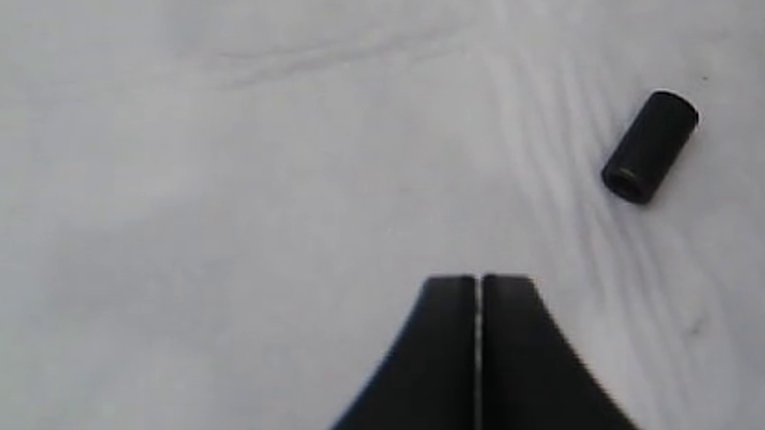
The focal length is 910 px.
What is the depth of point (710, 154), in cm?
29.9
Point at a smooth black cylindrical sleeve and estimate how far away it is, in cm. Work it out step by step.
Position in the image: (664, 126)
Edge pixels: (619, 196), (681, 98)
Apparent span = sqrt((681 - 619)^2 + (196 - 98)^2) = 116 px
Physical span: about 3.7 cm
Depth = focal length * physical span / apparent span = 910 * 3.7 / 116 = 29.0 cm
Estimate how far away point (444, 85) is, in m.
0.292
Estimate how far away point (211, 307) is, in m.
0.255
